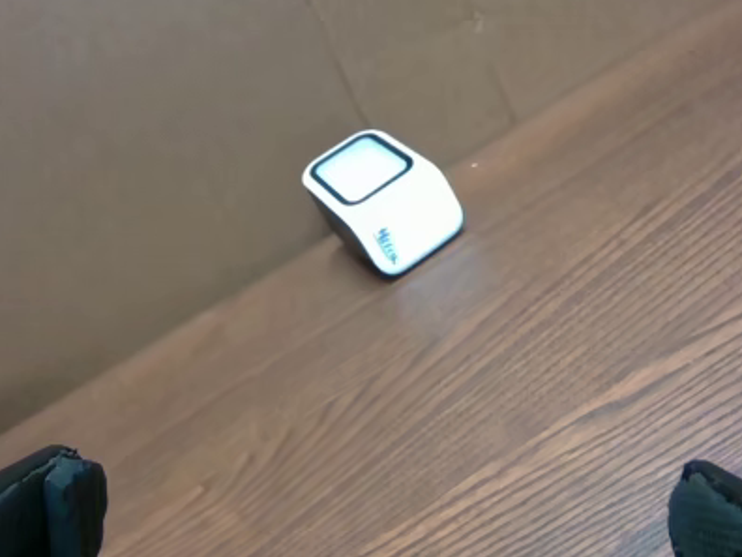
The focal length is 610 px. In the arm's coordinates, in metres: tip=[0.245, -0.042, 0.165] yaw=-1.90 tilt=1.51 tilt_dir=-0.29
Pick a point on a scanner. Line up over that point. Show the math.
Scanner: pixel (381, 203)
Spot straight below the gripper: below the picture
Offset right in the picture: about -0.056 m
Offset up in the picture: about 0.383 m
Picture right, in the arm's axes = (cos(yaw), sin(yaw)) = (cos(-1.90), sin(-1.90)) = (-0.323, -0.946)
Picture up, in the arm's axes = (-sin(yaw), cos(yaw)) = (0.946, -0.323)
Move = offset right * picture right + offset up * picture up = -0.056 * (-0.323, -0.946) + 0.383 * (0.946, -0.323) = (0.380, -0.071) m
Target = tip + move = (0.245, -0.042) + (0.380, -0.071) = (0.625, -0.113) m
Distance to move = sqrt(0.380^2 + (-0.071)^2) = 0.387 m
Lined up to begin with (within 0.02 m)? 0.387 >= 0.02, so no
